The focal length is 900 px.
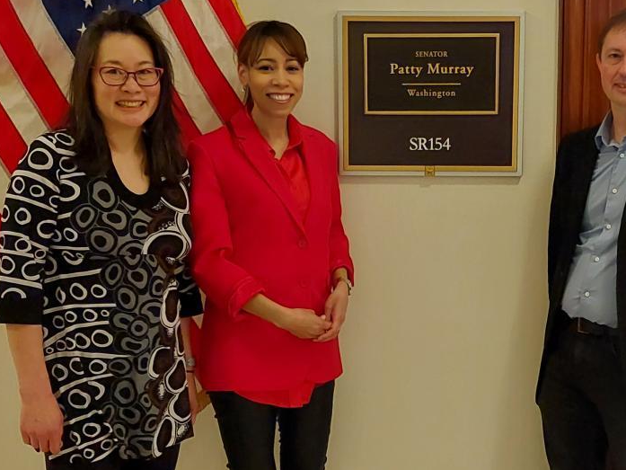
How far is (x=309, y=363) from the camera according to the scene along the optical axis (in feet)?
7.08

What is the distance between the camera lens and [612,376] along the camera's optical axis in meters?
2.00

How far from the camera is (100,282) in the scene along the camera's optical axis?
1.92 m

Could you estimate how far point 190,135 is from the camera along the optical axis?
2.30 meters

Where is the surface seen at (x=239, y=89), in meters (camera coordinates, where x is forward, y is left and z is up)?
(2.37, 0.18, 0.38)

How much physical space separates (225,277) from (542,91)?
0.97m

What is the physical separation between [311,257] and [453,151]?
1.70ft

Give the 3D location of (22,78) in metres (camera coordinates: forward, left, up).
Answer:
(2.24, 0.67, 0.37)

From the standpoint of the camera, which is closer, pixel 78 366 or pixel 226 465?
pixel 78 366

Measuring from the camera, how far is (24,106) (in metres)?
2.25

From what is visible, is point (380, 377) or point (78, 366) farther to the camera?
point (380, 377)

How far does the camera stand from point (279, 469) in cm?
246

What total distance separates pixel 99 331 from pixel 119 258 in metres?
0.15

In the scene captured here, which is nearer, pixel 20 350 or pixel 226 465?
pixel 20 350

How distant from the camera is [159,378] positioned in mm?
1972

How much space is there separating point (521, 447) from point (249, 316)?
2.90ft

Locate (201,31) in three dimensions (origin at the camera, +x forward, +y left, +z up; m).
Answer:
(2.31, 0.27, 0.51)

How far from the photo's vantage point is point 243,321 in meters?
2.13

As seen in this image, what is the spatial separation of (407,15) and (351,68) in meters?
0.20

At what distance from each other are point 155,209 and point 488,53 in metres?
0.97

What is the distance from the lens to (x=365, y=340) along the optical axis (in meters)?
2.48
